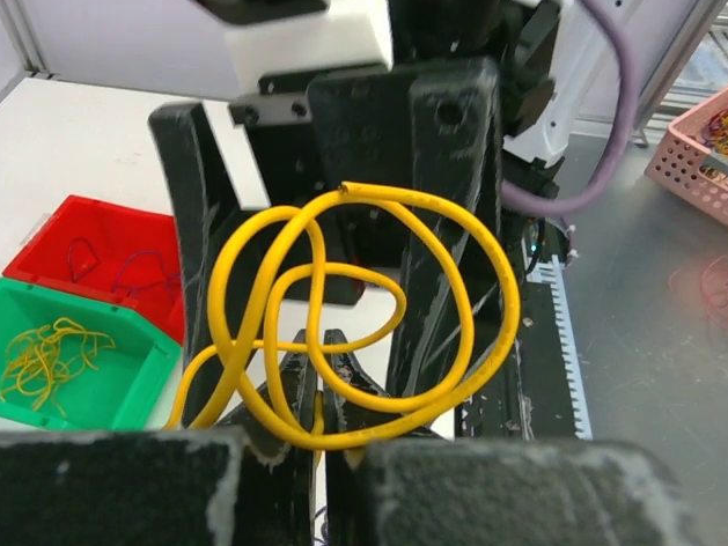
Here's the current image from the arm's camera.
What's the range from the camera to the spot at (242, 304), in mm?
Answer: Around 190 millimeters
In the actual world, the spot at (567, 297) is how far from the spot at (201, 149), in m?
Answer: Around 0.530 meters
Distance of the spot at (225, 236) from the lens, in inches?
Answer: Around 7.3 inches
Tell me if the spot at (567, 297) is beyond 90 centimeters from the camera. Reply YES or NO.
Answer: NO
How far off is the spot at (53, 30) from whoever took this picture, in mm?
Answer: Around 791 millimeters
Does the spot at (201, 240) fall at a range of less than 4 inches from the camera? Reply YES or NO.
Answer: NO
